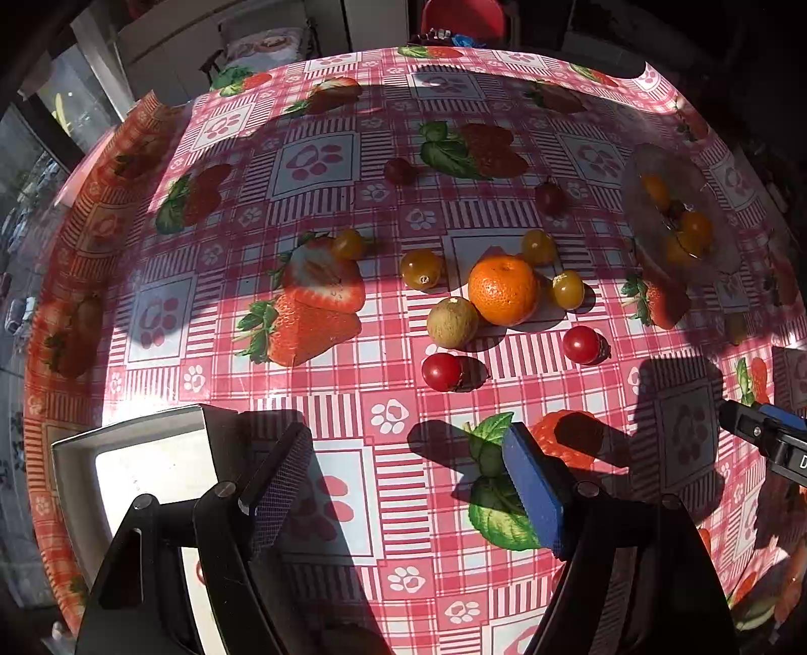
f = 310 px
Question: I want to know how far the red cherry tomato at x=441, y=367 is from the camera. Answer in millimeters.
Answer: 151

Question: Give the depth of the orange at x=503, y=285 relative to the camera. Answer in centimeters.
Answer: 14.4

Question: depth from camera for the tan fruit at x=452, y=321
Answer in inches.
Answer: 5.8

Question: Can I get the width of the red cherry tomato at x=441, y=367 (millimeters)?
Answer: 20

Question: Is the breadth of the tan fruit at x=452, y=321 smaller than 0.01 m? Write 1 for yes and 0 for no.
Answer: 0

